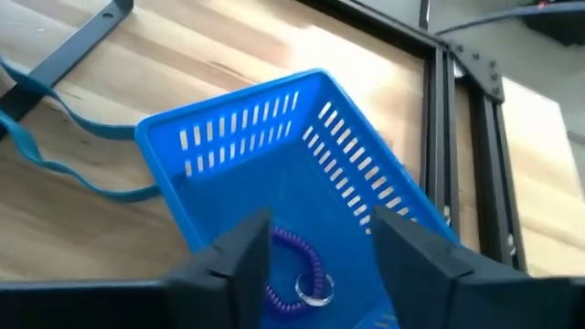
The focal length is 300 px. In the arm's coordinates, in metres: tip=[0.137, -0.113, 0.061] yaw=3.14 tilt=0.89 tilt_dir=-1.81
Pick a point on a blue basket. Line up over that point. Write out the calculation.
Blue basket: pixel (273, 156)
Spot straight below the gripper: (277, 256)
Gap right in the picture ≈ -0.006 m
Gap up in the picture ≈ 0.067 m
Picture right, in the arm's axes = (cos(yaw), sin(yaw)) = (cos(3.14), sin(3.14)) = (-1.000, 0.002)
Picture up, in the arm's axes = (-sin(yaw), cos(yaw)) = (-0.002, -1.000)
Move = gap right · picture right + gap up · picture up = -0.006 · (-1.000, 0.002) + 0.067 · (-0.002, -1.000) = (0.006, -0.067) m
Target = tip + move = (0.137, -0.113) + (0.006, -0.067) = (0.143, -0.180) m
Length of the move = √(0.006² + (-0.067)²) = 0.067 m
Lined up before the move (within 0.02 m)? 0.067 ≥ 0.02, so no
